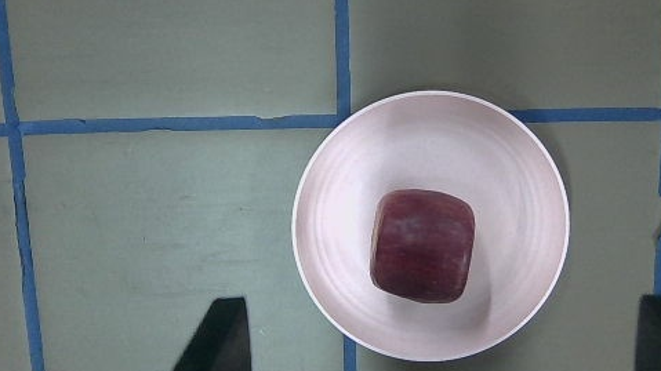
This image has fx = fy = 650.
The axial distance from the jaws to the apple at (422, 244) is 23.4 cm.
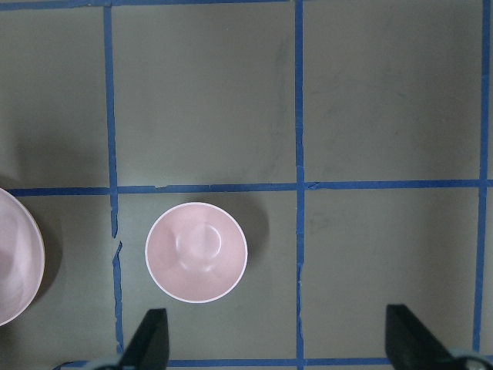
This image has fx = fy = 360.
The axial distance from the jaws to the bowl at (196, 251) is 30.0 cm.
